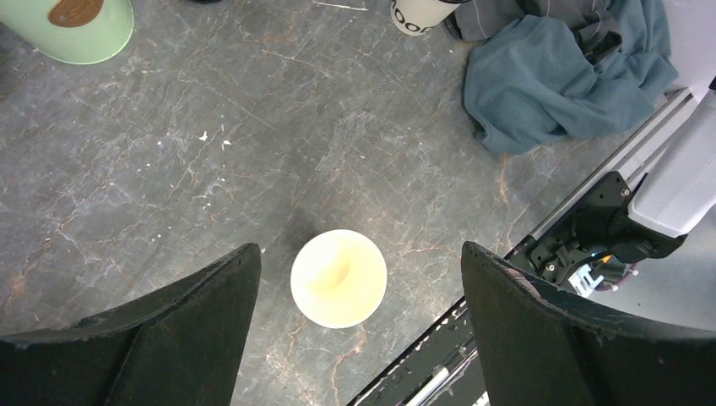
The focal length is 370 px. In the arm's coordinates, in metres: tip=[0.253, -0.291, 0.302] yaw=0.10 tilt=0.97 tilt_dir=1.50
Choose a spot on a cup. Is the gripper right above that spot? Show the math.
Cup: pixel (411, 23)
Going straight down, the gripper lands at: (311, 237)
Offset right in the picture ≈ 0.128 m
Offset up in the picture ≈ 0.256 m
Picture right, in the arm's axes = (cos(yaw), sin(yaw)) = (cos(0.10), sin(0.10)) = (0.995, 0.100)
Picture up, in the arm's axes = (-sin(yaw), cos(yaw)) = (-0.100, 0.995)
Move = offset right × picture right + offset up × picture up = 0.128 × (0.995, 0.100) + 0.256 × (-0.100, 0.995) = (0.102, 0.268) m
Target = tip + move = (0.253, -0.291) + (0.102, 0.268) = (0.355, -0.023) m
Length of the move = √(0.102² + 0.268²) = 0.287 m
Lined up (within 0.02 m)? 0.287 ≥ 0.02, so no
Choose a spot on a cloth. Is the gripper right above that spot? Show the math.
Cloth: pixel (543, 96)
Going straight down, the gripper lands at: (311, 237)
Offset right in the picture ≈ 0.292 m
Offset up in the picture ≈ 0.170 m
Picture right, in the arm's axes = (cos(yaw), sin(yaw)) = (cos(0.10), sin(0.10)) = (0.995, 0.100)
Picture up, in the arm's axes = (-sin(yaw), cos(yaw)) = (-0.100, 0.995)
Move = offset right × picture right + offset up × picture up = 0.292 × (0.995, 0.100) + 0.170 × (-0.100, 0.995) = (0.274, 0.198) m
Target = tip + move = (0.253, -0.291) + (0.274, 0.198) = (0.527, -0.093) m
Length of the move = √(0.274² + 0.198²) = 0.338 m
Lined up (within 0.02 m)? 0.338 ≥ 0.02, so no
